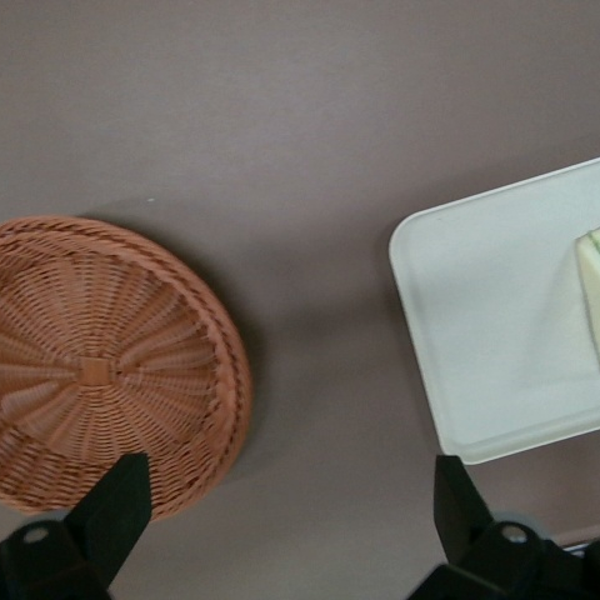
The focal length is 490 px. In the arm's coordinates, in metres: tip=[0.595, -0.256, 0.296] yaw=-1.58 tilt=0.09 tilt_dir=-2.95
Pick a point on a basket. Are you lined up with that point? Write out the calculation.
Basket: at (79, 363)
Spot straight below the gripper: (310, 283)
Gap right in the image ≈ -0.217 m
Gap up in the image ≈ -0.069 m
Image right, in the arm's axes = (cos(yaw), sin(yaw)) = (cos(-1.58), sin(-1.58)) = (-0.009, -1.000)
Image up, in the arm's axes = (-sin(yaw), cos(yaw)) = (1.000, -0.009)
Move = gap right × image right + gap up × image up = -0.217 × (-0.009, -1.000) + (-0.069) × (1.000, -0.009) = (-0.067, 0.218) m
Target = tip + move = (0.595, -0.256) + (-0.067, 0.218) = (0.528, -0.038) m
Length of the move = √((-0.067)² + 0.218²) = 0.228 m
Lined up (within 0.02 m)? 0.228 ≥ 0.02, so no
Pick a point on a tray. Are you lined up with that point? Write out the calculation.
Tray: at (478, 314)
Spot straight below the gripper: (310, 283)
Gap right in the image ≈ 0.157 m
Gap up in the image ≈ -0.034 m
Image right, in the arm's axes = (cos(yaw), sin(yaw)) = (cos(-1.58), sin(-1.58)) = (-0.009, -1.000)
Image up, in the arm's axes = (-sin(yaw), cos(yaw)) = (1.000, -0.009)
Move = gap right × image right + gap up × image up = 0.157 × (-0.009, -1.000) + (-0.034) × (1.000, -0.009) = (-0.035, -0.157) m
Target = tip + move = (0.595, -0.256) + (-0.035, -0.157) = (0.560, -0.413) m
Length of the move = √((-0.035)² + (-0.157)²) = 0.161 m
Lined up (within 0.02 m)? 0.161 ≥ 0.02, so no
